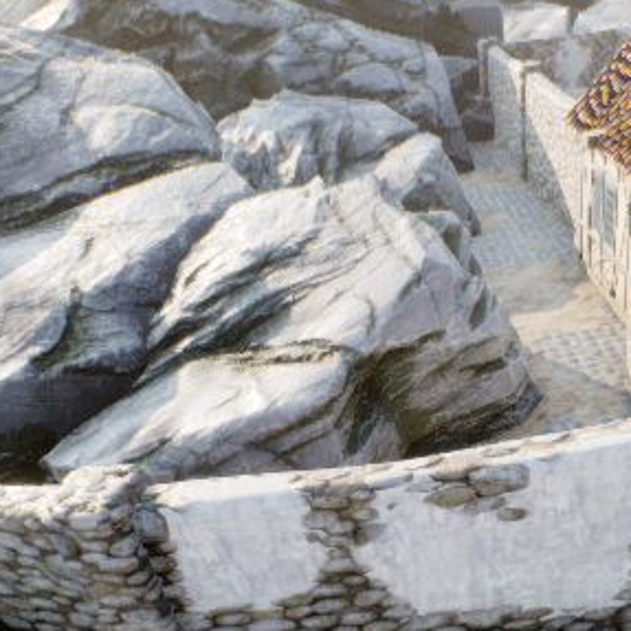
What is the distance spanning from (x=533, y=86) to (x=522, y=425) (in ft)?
40.1

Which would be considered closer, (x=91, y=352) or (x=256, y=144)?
(x=91, y=352)

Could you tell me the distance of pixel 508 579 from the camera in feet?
20.9

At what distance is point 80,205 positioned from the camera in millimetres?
15261

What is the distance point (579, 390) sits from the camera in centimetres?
1160

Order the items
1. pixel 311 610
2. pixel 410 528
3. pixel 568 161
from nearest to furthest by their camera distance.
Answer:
1. pixel 410 528
2. pixel 311 610
3. pixel 568 161

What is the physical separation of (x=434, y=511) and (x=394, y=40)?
22.2m

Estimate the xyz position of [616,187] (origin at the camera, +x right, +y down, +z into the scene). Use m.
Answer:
(5.63, -2.33, 12.96)

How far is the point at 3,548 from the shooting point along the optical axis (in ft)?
22.3

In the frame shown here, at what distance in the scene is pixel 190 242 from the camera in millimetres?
12924

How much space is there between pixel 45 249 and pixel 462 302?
721cm

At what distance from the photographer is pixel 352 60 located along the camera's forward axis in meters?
24.0

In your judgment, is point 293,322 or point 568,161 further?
point 568,161

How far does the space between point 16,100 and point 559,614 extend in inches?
620

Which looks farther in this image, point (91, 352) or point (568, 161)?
point (568, 161)

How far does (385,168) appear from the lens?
1809cm

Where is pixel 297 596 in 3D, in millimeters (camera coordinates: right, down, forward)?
(-163, 2711, 6501)

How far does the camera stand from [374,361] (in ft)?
30.7

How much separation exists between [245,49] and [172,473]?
1847 cm

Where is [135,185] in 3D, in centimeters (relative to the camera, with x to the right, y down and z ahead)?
(-360, -253, 1585)

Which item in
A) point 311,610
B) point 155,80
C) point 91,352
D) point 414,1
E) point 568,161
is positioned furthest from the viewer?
point 414,1

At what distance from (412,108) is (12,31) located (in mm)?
10987

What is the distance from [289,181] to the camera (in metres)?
18.0
